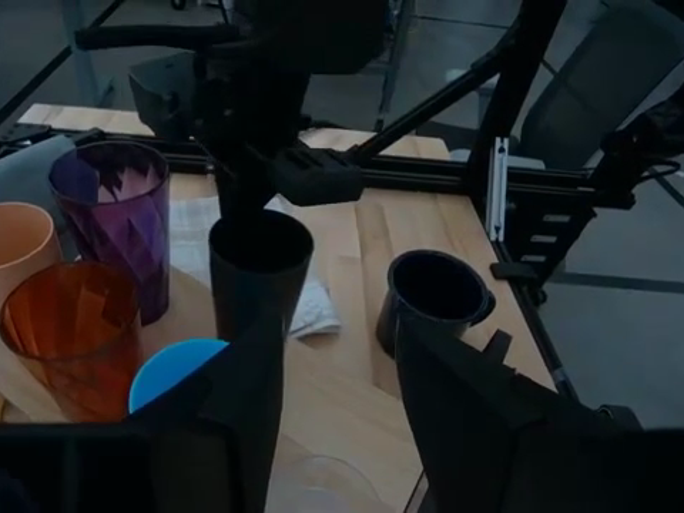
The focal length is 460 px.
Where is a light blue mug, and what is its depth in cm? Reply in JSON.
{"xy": [184, 355], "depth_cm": 32.9}
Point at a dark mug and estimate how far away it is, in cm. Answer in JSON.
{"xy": [438, 292], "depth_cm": 49.6}
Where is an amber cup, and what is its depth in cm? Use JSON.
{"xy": [70, 308], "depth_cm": 36.1}
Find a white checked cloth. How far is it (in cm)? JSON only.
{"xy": [194, 214], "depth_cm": 61.4}
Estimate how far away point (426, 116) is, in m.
0.668
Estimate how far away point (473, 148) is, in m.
0.729
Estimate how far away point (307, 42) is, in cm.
21.7
